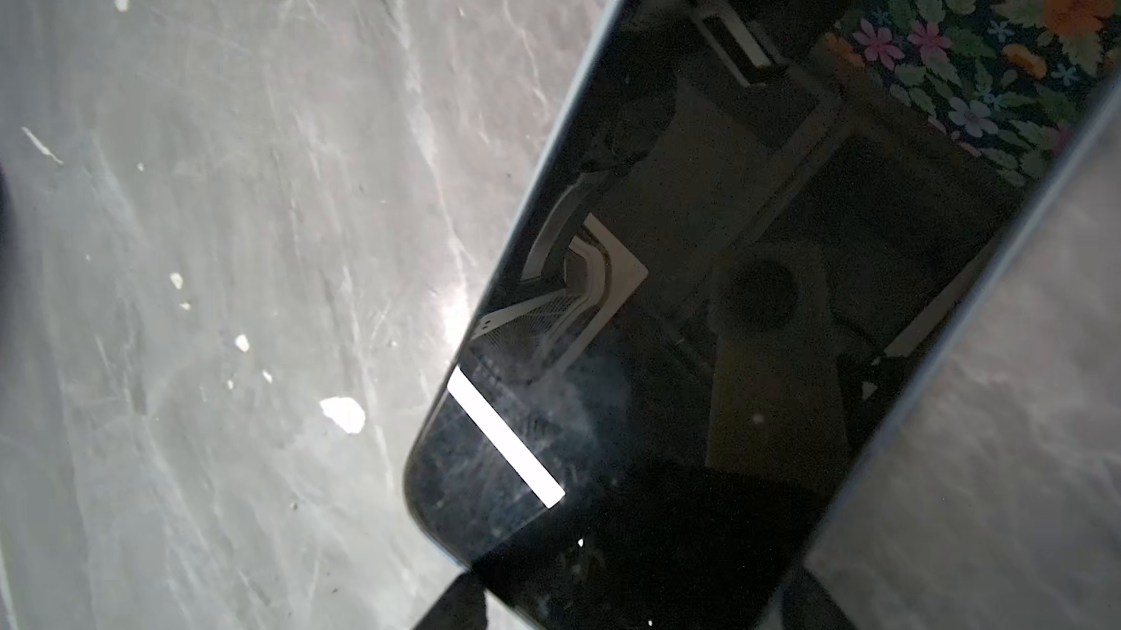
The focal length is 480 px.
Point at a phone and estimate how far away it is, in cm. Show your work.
Pixel: (846, 72)
Endpoints: (574, 91), (942, 331)
Size in the image = sqrt((942 - 574)^2 + (331 - 91)^2) = 439 px
True size: about 7.2 cm
Depth = focal length * true size / size in the image = 480 * 7.2 / 439 = 7.9 cm
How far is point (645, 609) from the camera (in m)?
0.085
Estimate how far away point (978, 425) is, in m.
0.086
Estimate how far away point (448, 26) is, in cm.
10.5
